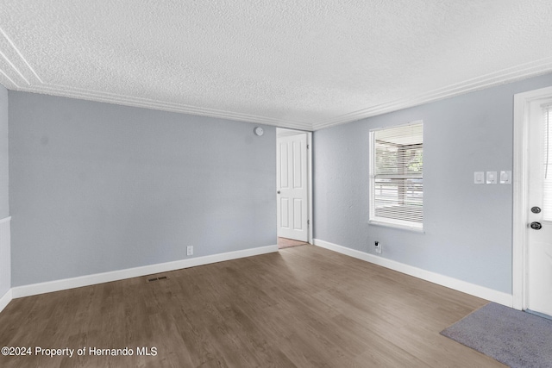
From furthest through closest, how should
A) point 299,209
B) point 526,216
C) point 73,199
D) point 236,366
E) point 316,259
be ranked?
1. point 299,209
2. point 316,259
3. point 73,199
4. point 526,216
5. point 236,366

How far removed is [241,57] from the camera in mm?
2264

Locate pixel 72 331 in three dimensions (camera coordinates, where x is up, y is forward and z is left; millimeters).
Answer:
(-1310, 2258, 1811)

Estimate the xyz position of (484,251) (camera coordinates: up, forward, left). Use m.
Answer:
(-0.75, 2.85, -2.33)

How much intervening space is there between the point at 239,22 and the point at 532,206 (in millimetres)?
3265

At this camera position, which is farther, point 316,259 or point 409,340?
point 316,259

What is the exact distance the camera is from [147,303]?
2756mm

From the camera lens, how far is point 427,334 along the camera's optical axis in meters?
2.17

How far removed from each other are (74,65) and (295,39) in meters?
2.12

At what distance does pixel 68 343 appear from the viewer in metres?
2.09

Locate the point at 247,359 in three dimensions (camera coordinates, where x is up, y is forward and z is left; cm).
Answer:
(-131, 189, 21)

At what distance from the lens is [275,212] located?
15.6 ft

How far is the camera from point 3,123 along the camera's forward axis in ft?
9.08

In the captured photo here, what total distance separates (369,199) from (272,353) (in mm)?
2839

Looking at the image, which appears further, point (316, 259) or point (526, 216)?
point (316, 259)

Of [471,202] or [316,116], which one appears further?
[316,116]

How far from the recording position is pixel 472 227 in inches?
116

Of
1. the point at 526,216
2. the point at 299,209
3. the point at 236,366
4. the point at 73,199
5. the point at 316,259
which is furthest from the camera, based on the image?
the point at 299,209

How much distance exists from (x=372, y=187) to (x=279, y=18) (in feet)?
10.1

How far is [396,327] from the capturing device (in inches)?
89.7

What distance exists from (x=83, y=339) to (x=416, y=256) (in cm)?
379

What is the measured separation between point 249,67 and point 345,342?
260 centimetres

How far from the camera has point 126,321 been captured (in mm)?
2410
